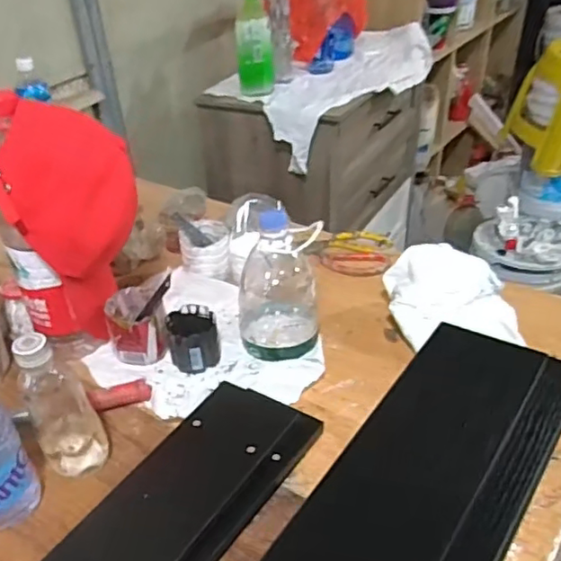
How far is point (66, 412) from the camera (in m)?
0.55
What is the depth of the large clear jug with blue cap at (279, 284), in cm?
71.1
